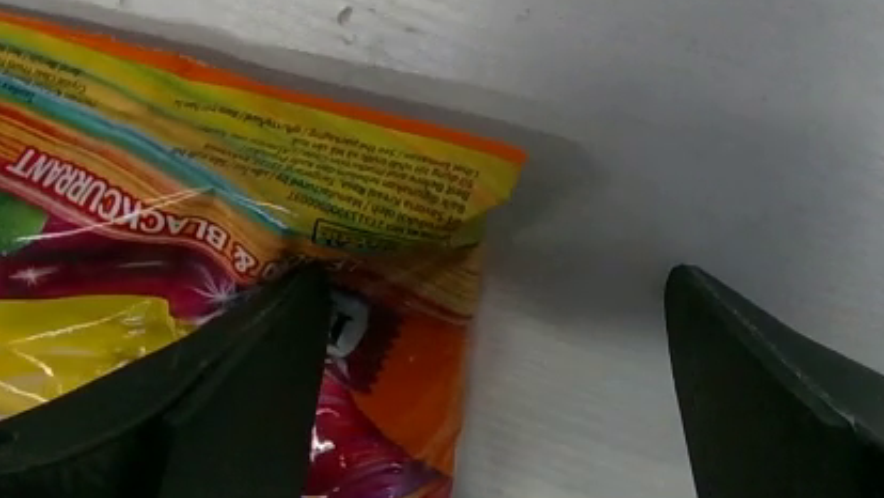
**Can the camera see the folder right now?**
No

